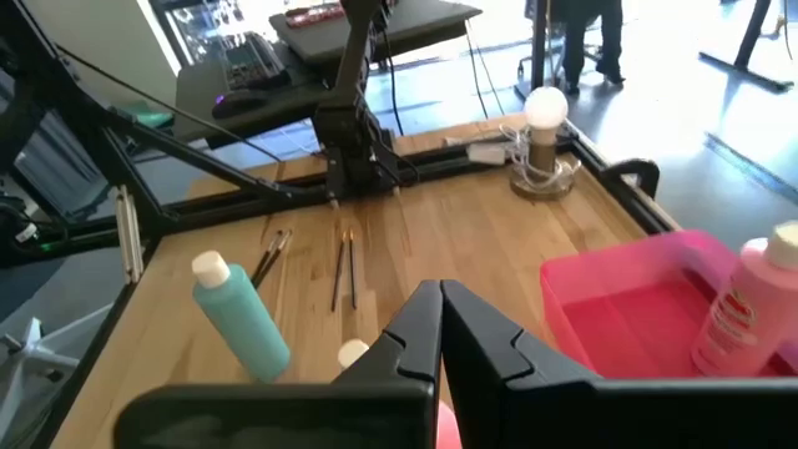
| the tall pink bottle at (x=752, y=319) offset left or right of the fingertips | 10.0in right. |
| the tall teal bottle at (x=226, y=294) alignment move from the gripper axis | 6.9in left and 5.2in down. |
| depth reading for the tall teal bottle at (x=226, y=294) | 14.3in. |
